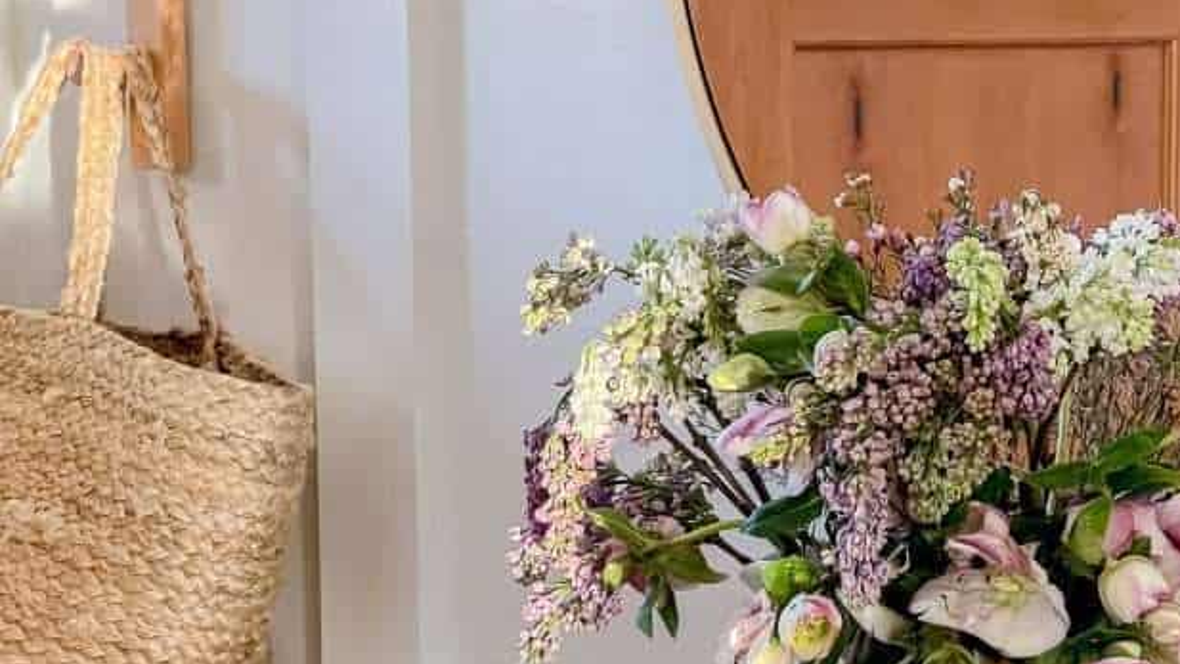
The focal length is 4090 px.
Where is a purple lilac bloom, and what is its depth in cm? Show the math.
Position in the image: (892, 433)
Endpoints: (840, 594), (947, 291)
Apparent size = sqrt((947 - 840)^2 + (594 - 291)^2) = 321 px
Physical size: about 12.6 cm
Depth = focal length * physical size / apparent size = 4090 * 12.6 / 321 = 160.5 cm
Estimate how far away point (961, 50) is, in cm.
191.1
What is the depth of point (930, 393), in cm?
161.2
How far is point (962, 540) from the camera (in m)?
1.63
